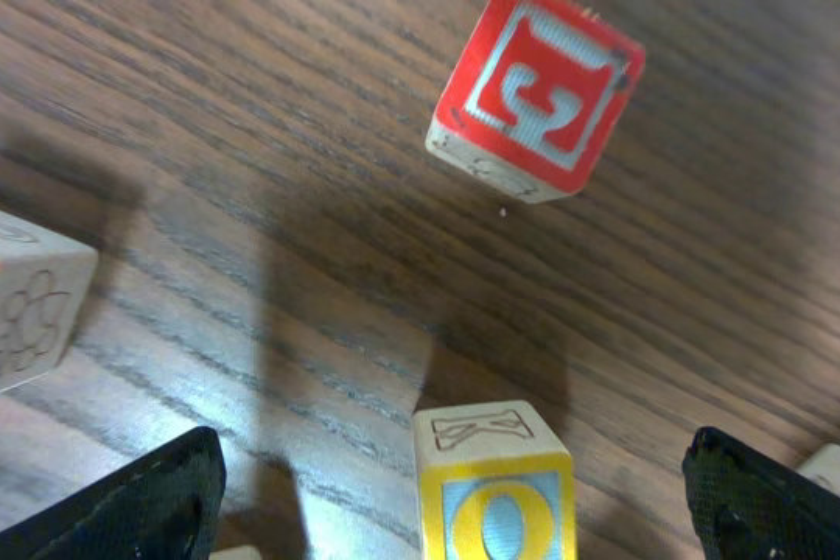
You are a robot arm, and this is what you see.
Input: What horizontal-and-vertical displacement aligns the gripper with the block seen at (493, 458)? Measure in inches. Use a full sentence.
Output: Aligning the claw with the block seen at (493, 458) in the tool frame takes 0.4 inches to the right and 0.0 inches up.
